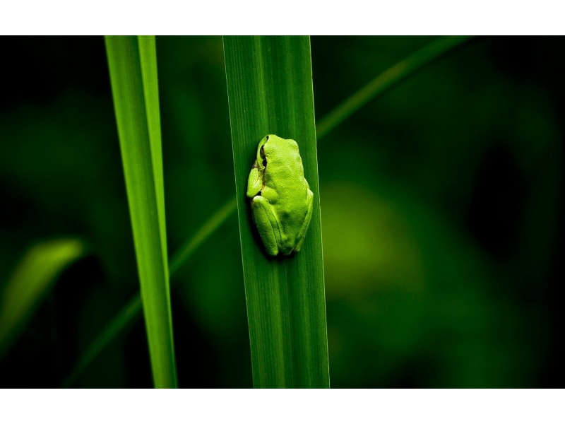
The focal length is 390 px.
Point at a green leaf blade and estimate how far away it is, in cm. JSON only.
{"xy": [297, 274], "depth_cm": 9.7}
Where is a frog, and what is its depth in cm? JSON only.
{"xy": [280, 195], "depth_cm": 10.2}
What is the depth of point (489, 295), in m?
0.152
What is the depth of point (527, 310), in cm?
15.1
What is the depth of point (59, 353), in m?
0.141
